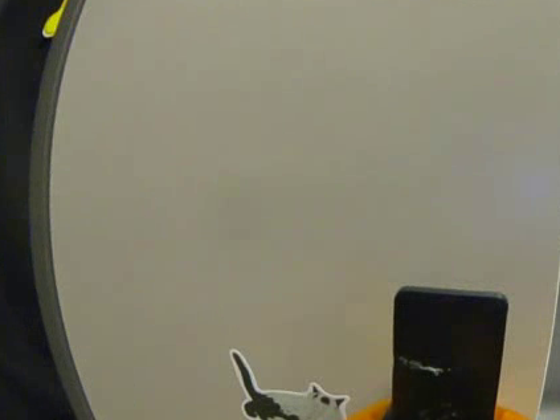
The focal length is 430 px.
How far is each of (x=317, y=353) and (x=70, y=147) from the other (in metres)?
0.171

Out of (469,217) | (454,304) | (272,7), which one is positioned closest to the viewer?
(454,304)

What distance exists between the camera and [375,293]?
0.475 feet

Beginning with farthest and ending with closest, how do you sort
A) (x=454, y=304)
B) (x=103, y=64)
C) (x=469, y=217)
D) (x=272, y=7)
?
1. (x=103, y=64)
2. (x=272, y=7)
3. (x=469, y=217)
4. (x=454, y=304)

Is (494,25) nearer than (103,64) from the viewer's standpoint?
Yes

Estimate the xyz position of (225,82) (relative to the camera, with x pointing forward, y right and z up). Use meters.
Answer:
(0.166, -0.025, 0.057)

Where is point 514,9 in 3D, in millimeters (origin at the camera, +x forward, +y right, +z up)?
(120, 78, 84)

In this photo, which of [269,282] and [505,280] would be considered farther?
[269,282]

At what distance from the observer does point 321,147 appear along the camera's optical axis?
0.492 ft

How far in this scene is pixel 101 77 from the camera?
0.200 m

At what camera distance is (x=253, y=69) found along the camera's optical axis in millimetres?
161

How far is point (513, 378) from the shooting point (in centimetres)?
12.0

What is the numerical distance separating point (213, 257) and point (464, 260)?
9.8 centimetres

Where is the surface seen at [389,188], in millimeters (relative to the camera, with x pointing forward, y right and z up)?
(140, 37, 8)

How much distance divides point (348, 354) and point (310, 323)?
0.020 metres

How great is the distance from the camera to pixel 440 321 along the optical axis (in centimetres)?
10.4

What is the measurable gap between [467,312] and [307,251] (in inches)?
2.65

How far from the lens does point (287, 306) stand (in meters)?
0.160

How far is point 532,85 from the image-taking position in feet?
0.391

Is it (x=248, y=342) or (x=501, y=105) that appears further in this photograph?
(x=248, y=342)

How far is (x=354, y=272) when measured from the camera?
14.8cm

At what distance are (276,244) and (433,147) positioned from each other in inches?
2.76

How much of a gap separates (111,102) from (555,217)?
0.202 meters
